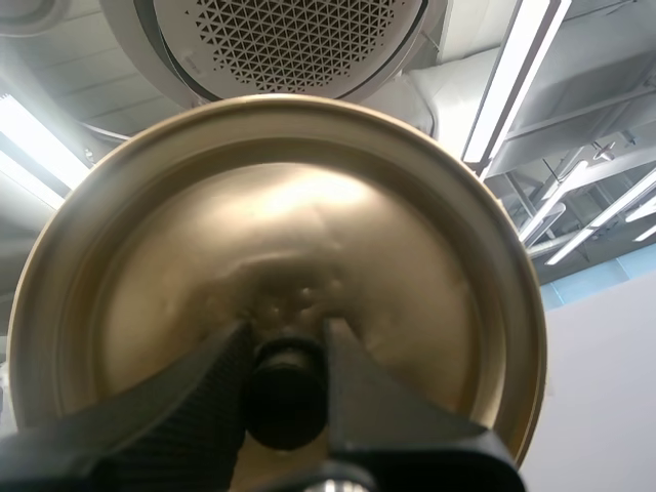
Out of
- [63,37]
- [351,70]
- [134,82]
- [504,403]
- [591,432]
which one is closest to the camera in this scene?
[504,403]

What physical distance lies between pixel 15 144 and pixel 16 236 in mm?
1326

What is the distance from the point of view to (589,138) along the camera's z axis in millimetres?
2882

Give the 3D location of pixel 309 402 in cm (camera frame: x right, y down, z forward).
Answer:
(-0.8, 4.5, 11.4)

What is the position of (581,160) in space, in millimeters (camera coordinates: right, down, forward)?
(2068, -712, 3317)

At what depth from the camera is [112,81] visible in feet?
6.33

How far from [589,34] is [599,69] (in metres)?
0.26

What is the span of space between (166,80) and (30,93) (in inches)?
23.33

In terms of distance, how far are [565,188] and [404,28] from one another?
3.18 meters

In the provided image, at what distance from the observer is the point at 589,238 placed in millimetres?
5792

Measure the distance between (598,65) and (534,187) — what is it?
8.159 feet

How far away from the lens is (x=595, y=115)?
2604mm

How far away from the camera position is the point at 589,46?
2229 mm

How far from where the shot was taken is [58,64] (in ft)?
5.80

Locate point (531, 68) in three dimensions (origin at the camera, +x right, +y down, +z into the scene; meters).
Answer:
(0.841, -0.760, 1.694)

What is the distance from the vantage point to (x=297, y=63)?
113.8 centimetres

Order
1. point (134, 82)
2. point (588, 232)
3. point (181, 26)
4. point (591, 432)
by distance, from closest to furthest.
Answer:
point (591, 432) → point (181, 26) → point (134, 82) → point (588, 232)

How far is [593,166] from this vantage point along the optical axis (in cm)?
336.9

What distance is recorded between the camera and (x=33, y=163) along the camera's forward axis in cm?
135.1

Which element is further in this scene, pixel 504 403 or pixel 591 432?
pixel 591 432

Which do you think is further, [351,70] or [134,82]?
[134,82]

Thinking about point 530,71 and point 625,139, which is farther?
point 625,139

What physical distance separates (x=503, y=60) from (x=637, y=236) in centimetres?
541.6
